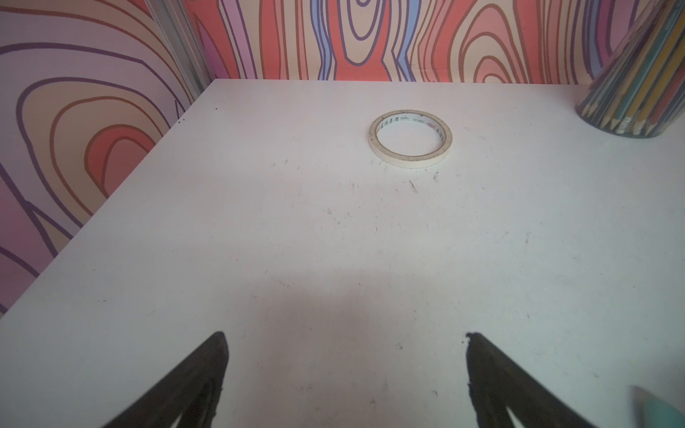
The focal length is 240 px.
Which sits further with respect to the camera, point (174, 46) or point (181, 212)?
point (174, 46)

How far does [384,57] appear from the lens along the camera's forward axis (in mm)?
366

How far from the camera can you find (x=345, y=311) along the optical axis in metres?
0.168

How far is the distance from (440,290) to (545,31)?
38.2 cm

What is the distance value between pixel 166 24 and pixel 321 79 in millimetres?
232

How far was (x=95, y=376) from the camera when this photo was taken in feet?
0.492

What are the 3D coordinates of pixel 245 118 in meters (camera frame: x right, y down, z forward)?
(-0.131, -0.115, 0.318)

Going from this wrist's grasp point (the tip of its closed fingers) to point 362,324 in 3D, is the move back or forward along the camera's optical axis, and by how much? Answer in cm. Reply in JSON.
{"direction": "forward", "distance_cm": 6.8}

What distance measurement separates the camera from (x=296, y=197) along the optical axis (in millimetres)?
233

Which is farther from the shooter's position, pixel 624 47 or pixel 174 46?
pixel 174 46

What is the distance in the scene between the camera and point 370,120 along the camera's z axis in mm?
306

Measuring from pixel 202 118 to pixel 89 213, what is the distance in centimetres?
15.9

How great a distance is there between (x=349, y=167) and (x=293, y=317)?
14.9 centimetres

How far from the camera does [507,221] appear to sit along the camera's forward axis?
208mm

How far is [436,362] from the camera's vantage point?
0.148m

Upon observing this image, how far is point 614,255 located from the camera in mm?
186

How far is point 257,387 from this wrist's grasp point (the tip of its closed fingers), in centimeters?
8.6

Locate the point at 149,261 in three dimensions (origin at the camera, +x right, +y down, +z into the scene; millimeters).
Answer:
(-159, 40, 197)

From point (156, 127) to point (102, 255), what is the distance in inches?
8.33

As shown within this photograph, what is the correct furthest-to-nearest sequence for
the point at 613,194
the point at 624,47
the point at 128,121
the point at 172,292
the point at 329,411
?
the point at 128,121 > the point at 624,47 > the point at 613,194 > the point at 172,292 > the point at 329,411

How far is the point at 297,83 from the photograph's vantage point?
37.0cm

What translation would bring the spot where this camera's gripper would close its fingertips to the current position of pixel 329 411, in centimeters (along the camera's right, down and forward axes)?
(-0.8, 5.7, 4.1)

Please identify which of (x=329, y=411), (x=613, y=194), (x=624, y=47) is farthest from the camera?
(x=624, y=47)

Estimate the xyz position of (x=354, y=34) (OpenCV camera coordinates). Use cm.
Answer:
(1.6, -24.0, 34.9)

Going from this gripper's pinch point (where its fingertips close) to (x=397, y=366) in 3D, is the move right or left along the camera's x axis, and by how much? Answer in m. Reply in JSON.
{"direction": "right", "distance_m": 0.033}

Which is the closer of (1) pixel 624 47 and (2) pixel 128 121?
(1) pixel 624 47

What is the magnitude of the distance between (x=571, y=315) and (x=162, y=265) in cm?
30.3
